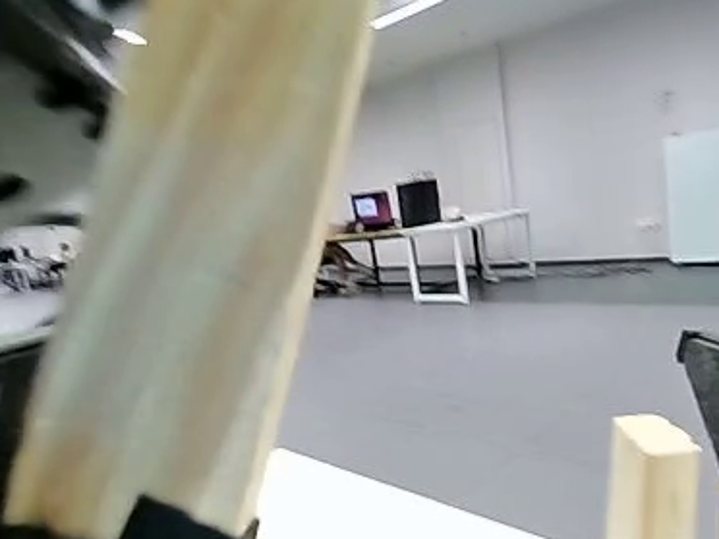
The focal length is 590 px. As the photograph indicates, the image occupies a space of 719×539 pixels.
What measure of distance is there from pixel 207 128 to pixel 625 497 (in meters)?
0.15

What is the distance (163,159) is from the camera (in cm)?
7.7

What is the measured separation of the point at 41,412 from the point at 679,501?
6.32 inches

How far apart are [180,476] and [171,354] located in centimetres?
1.5

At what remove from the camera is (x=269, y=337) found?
7.3 centimetres

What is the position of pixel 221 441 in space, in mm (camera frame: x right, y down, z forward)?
(-17, 21, 71)

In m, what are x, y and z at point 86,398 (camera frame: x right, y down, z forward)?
(-0.033, 0.016, 0.073)

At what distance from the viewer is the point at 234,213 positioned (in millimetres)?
75

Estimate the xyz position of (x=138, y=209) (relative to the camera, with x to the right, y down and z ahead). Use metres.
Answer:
(-0.028, -0.007, 0.077)

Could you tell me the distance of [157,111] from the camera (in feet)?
0.26

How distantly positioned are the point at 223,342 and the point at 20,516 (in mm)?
31

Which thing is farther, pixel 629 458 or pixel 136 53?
pixel 629 458

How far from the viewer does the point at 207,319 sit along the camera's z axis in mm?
74

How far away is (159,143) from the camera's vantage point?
3.05 inches

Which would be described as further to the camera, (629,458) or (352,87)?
(629,458)

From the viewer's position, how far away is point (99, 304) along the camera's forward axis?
0.248ft

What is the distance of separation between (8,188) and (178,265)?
0.211 feet

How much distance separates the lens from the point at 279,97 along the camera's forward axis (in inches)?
2.94

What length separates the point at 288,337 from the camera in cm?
7.4
